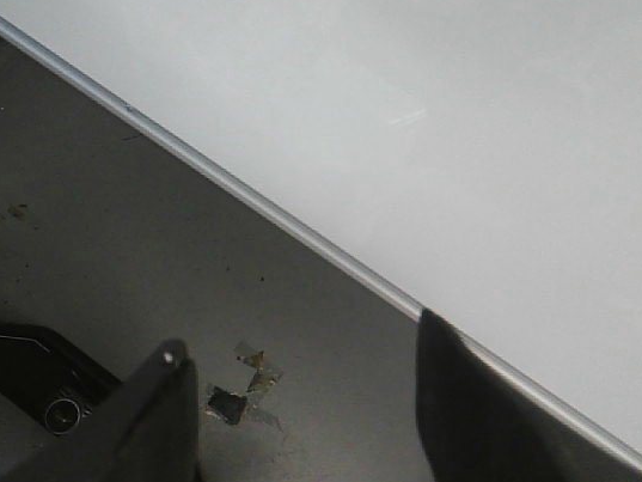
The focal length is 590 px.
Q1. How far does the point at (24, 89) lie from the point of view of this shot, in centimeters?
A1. Maybe 112.2 cm.

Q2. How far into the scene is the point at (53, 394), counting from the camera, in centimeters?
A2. Approximately 86.7 cm.

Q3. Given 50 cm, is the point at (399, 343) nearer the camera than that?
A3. No

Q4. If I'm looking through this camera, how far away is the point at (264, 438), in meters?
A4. The point at (264, 438) sits about 1.020 m away.

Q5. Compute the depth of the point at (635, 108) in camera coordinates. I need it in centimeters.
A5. Roughly 29.4 cm.

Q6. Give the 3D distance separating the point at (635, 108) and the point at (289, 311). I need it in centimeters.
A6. Around 83.1 cm, point to point.

